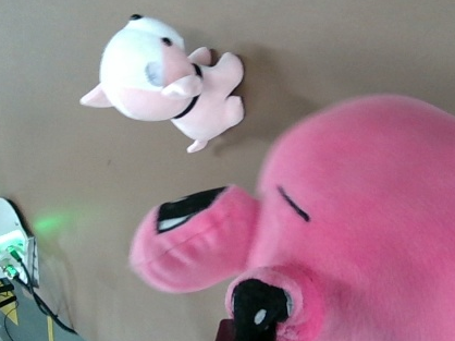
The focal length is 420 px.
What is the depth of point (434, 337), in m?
0.19
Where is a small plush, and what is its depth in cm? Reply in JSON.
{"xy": [150, 81], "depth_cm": 43.8}
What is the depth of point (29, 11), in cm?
79.7
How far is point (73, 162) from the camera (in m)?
0.85
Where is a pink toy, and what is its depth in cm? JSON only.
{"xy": [441, 266], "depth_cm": 20.0}
